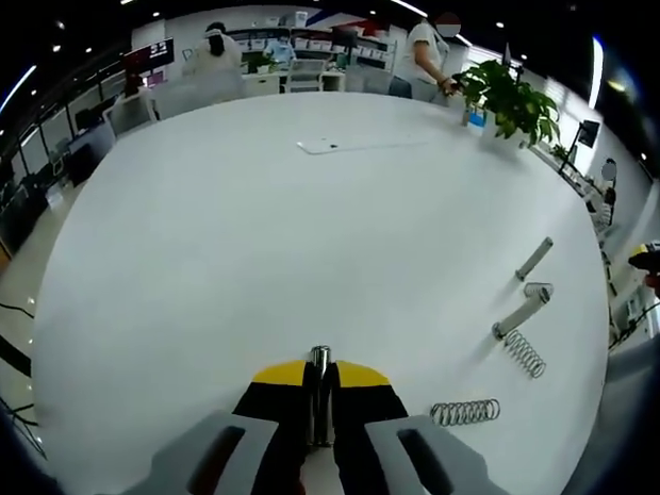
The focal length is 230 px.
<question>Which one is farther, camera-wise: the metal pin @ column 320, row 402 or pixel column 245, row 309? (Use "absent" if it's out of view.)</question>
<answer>Pixel column 245, row 309 is the more distant one.</answer>
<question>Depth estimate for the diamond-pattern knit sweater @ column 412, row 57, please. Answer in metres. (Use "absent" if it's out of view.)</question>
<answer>absent</answer>
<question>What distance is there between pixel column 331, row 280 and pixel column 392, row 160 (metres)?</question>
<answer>approx 0.246 m</answer>
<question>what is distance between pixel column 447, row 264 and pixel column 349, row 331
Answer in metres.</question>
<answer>About 0.115 m, straight-line.</answer>
